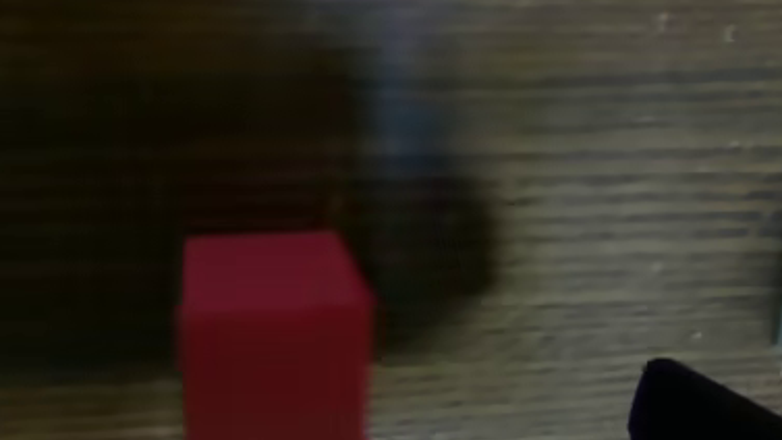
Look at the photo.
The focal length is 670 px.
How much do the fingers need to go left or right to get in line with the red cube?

Left 0.4 cm

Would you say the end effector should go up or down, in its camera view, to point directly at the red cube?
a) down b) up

b) up

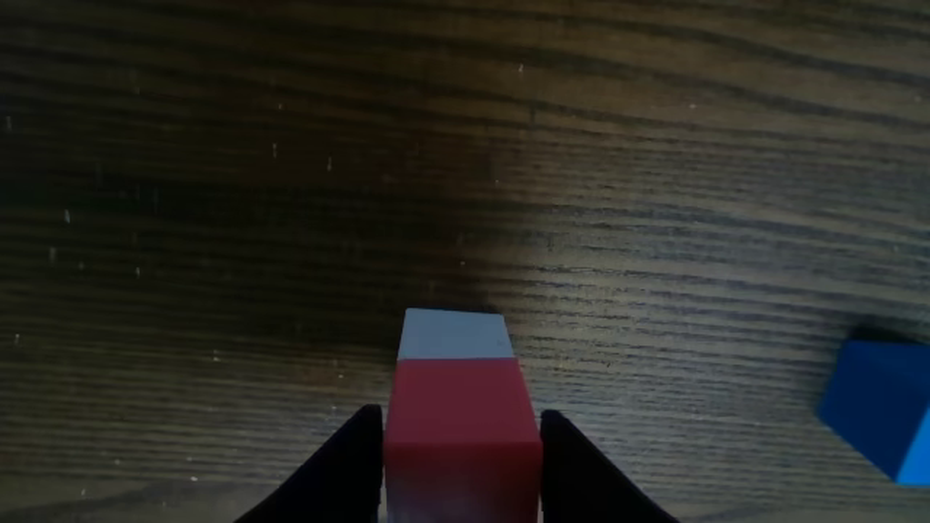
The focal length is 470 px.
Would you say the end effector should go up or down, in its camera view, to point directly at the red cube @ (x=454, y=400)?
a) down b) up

b) up

